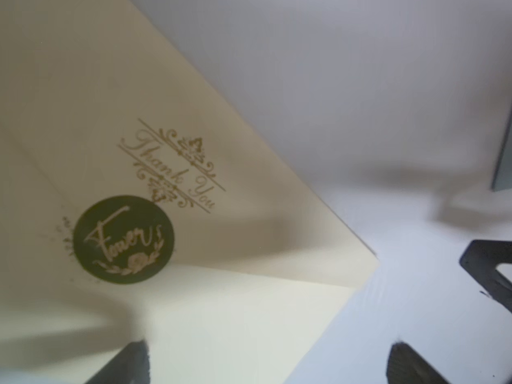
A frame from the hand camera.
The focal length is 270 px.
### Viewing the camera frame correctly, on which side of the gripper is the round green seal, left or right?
Left

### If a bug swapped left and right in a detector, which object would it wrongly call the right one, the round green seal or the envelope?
The envelope

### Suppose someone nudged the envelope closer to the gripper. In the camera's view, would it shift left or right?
Right

